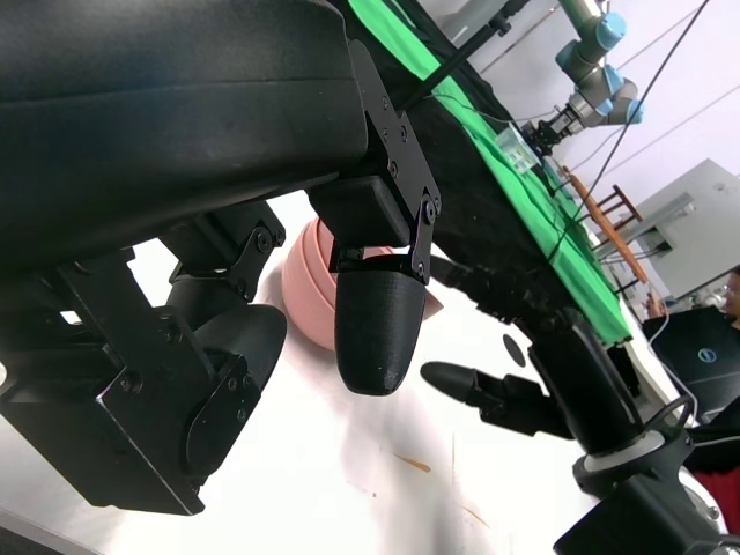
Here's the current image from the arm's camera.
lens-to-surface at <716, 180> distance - 150 centimeters.
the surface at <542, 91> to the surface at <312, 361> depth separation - 149 centimeters.
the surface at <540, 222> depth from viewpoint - 101 centimeters.
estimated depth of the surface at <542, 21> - 174 centimeters.
